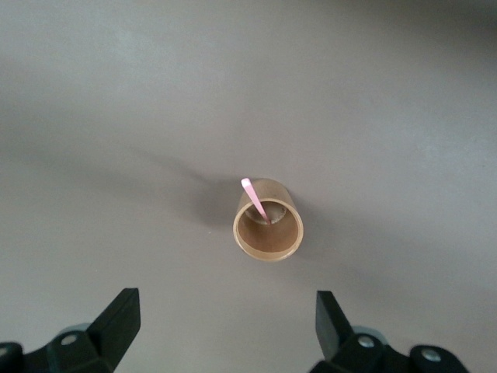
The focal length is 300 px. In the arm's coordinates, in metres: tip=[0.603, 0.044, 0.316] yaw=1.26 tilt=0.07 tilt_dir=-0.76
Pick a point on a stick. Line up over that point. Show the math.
Stick: pixel (255, 199)
Going straight down, the gripper lands at: (244, 209)
Gap right in the picture: about 0.012 m
Gap up in the picture: about 0.019 m
Picture right, in the arm's axes = (cos(yaw), sin(yaw)) = (cos(1.26), sin(1.26)) = (0.306, 0.952)
Picture up, in the arm's axes = (-sin(yaw), cos(yaw)) = (-0.952, 0.306)
Move = gap right * picture right + gap up * picture up = 0.012 * (0.306, 0.952) + 0.019 * (-0.952, 0.306) = (-0.014, 0.017) m
Goal = tip + move = (0.603, 0.044) + (-0.014, 0.017) = (0.589, 0.061) m
Distance to move = sqrt((-0.014)^2 + 0.017^2) = 0.022 m
Already lined up (within 0.02 m)? 0.022 >= 0.02, so no
